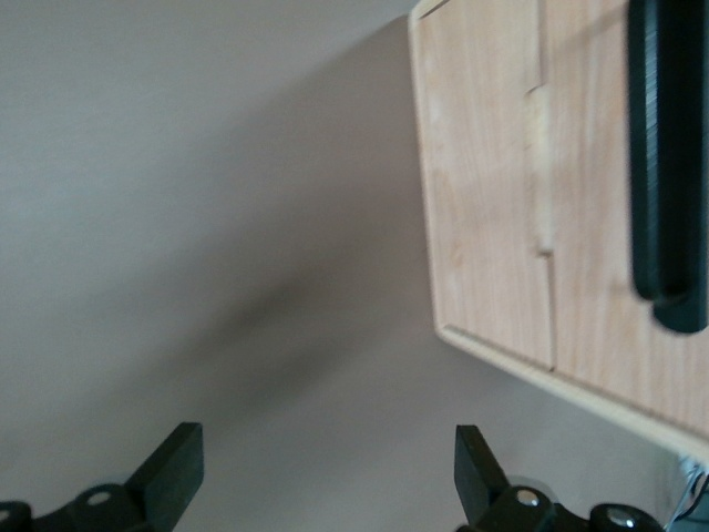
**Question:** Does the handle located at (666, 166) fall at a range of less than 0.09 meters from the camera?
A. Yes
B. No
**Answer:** B

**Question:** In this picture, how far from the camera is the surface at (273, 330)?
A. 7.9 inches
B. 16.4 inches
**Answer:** B

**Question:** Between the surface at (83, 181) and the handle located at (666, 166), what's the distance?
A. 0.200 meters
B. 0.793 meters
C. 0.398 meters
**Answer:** C

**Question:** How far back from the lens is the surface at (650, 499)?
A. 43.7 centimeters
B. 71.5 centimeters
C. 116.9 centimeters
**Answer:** B

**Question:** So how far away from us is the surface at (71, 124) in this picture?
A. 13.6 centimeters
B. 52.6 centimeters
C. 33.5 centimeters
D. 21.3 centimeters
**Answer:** C

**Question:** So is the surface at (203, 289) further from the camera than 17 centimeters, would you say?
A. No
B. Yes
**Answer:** B

